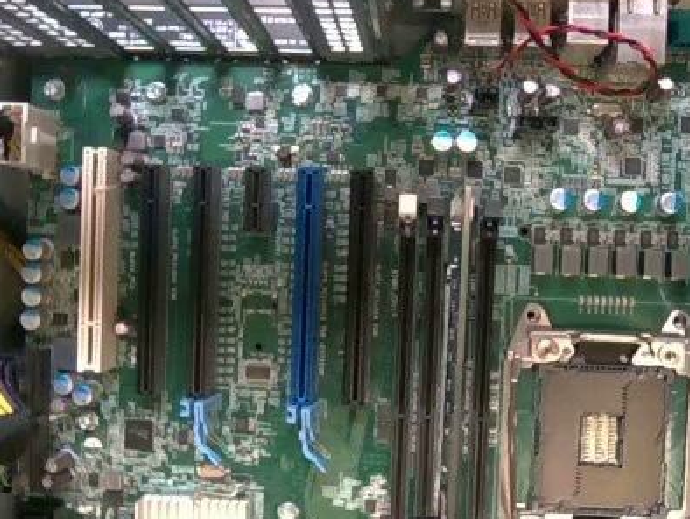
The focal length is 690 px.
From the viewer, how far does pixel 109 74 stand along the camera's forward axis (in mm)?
284

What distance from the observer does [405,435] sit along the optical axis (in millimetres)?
268

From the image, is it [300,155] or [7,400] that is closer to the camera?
[7,400]

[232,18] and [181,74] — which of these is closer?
[232,18]

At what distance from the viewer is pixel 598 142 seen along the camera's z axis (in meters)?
0.263

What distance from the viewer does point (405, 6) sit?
0.255 m

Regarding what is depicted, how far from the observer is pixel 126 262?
281 millimetres

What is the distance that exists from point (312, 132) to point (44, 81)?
11.1 cm

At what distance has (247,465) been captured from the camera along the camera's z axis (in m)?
0.276

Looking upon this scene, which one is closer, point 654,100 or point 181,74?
point 654,100

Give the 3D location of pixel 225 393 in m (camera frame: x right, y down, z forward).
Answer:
(-0.048, 0.054, 0.278)

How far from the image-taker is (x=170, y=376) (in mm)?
280

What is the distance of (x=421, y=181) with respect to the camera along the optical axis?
0.887ft

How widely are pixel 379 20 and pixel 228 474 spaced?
0.596 feet

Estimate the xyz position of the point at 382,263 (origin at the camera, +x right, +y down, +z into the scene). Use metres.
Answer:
(0.015, 0.002, 0.271)

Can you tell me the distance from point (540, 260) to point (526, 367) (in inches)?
1.66

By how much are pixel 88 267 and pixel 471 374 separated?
0.152m

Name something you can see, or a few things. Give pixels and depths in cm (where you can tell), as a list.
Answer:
- ram (449, 377)
- CPU socket (601, 439): 26.0 cm
